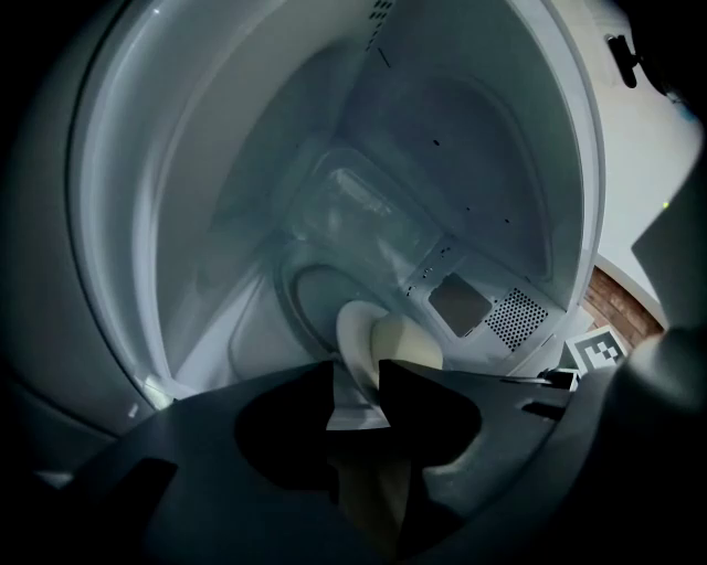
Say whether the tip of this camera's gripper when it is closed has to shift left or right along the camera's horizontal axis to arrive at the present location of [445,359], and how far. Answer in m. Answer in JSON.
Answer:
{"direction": "right", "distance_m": 0.127}

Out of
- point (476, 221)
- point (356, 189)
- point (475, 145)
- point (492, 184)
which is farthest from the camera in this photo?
point (356, 189)

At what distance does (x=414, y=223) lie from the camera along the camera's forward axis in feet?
0.982

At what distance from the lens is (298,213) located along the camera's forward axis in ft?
0.845

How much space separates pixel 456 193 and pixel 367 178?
0.141 m

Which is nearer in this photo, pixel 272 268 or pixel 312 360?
pixel 312 360

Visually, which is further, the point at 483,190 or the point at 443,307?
the point at 443,307

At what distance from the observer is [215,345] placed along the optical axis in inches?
2.92

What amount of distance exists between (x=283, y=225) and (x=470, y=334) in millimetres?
322

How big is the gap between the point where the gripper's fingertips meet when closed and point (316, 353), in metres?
0.039

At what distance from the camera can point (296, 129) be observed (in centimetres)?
10.9

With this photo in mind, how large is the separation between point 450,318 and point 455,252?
0.425ft

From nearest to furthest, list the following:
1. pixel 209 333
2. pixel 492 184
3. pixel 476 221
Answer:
pixel 209 333, pixel 492 184, pixel 476 221

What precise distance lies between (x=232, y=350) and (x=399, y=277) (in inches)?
12.95

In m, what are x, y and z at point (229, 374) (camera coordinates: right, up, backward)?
(-0.066, -0.050, -0.069)

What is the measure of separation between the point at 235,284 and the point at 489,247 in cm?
31.4

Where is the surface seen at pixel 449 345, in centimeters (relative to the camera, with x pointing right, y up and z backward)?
(14.2, -9.9, -22.2)

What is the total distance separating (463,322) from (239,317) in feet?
0.894

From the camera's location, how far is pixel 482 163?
11.0 centimetres

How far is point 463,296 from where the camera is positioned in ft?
0.785

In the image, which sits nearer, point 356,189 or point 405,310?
point 356,189

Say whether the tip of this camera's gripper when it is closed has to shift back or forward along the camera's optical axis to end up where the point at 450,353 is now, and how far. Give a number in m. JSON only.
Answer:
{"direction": "forward", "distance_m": 0.105}

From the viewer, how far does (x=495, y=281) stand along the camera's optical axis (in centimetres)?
20.2

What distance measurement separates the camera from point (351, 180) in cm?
24.9

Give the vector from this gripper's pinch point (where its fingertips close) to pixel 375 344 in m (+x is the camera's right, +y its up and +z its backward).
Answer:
(0.009, 0.001, -0.020)

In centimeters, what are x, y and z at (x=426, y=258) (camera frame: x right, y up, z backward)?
(15.3, 4.5, -33.6)

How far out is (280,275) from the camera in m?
0.163
